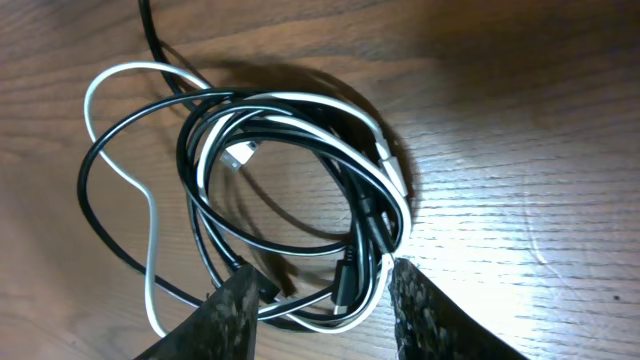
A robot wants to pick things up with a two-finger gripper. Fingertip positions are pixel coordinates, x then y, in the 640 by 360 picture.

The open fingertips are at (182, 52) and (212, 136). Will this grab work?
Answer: No

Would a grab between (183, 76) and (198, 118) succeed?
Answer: Yes

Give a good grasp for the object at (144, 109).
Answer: [[166, 78], [186, 127]]

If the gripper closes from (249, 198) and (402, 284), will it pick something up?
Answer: Yes

